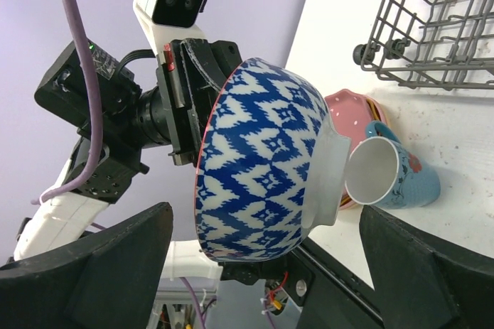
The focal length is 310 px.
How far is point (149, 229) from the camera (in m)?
0.12
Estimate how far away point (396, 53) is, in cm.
45.0
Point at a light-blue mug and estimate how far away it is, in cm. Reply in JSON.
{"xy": [373, 170], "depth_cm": 39.5}
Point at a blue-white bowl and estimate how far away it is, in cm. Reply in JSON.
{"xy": [256, 219], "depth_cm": 13.4}
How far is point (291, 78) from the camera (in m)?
0.15
